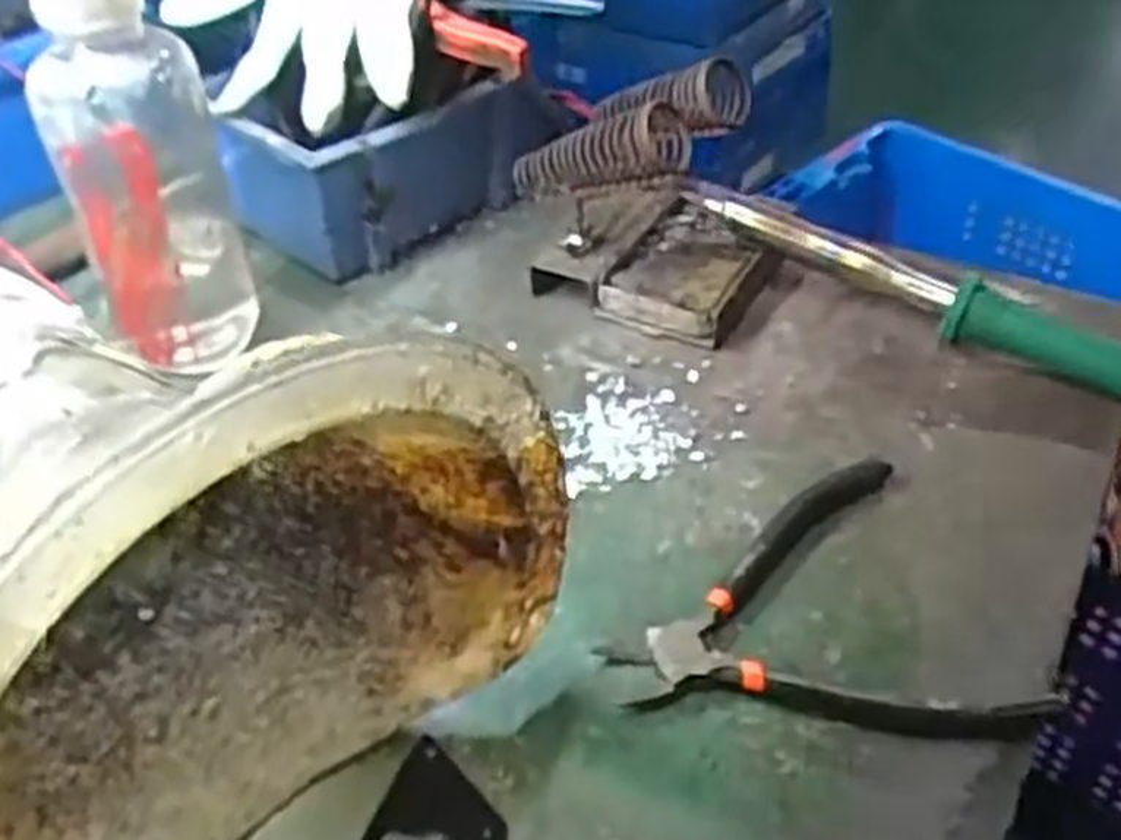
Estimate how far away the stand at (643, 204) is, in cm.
56.2
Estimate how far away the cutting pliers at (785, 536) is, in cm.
40.6
